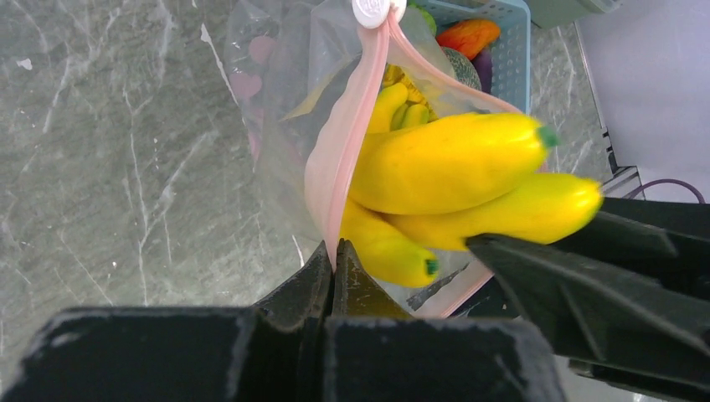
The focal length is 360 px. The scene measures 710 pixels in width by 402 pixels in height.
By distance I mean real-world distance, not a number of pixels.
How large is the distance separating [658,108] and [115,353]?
0.831 m

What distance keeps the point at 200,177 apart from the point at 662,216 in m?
0.416

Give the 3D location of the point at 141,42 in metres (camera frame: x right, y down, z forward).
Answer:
(-0.237, -0.179, 0.399)

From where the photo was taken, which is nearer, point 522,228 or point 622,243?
point 522,228

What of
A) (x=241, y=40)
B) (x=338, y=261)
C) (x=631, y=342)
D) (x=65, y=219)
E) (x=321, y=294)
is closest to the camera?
(x=321, y=294)

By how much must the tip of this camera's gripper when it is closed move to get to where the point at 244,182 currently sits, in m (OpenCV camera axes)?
(-0.128, -0.042, 0.293)

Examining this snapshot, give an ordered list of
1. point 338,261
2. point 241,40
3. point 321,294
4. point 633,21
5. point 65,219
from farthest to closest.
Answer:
point 633,21, point 241,40, point 65,219, point 338,261, point 321,294

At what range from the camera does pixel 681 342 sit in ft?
0.412

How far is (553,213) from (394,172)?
0.178 feet

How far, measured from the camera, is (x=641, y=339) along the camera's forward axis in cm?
13.5

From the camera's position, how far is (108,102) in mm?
389

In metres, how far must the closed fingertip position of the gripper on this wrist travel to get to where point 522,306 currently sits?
0.085

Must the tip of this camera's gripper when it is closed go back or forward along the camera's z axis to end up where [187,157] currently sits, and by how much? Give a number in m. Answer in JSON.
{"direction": "forward", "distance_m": 0.269}

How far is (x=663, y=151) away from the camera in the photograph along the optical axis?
64.5 centimetres

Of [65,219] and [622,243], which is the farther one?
[65,219]

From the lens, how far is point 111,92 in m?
0.390

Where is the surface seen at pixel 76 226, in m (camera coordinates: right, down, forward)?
(-0.296, 0.025, 0.382)

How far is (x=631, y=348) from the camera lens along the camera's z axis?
0.139 m

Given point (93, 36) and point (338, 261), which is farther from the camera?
point (93, 36)

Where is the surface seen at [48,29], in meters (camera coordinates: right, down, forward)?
(-0.315, -0.179, 0.369)

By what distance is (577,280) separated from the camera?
0.127 metres

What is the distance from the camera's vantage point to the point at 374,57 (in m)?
0.116

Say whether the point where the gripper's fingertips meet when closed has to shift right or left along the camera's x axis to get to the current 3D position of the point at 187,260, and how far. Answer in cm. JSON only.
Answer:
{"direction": "left", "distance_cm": 18.9}

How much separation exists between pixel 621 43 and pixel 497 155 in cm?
73.1

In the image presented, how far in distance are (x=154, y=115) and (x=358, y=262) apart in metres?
0.387

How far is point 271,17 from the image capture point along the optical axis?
1.423ft

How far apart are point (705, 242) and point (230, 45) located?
45.7 centimetres
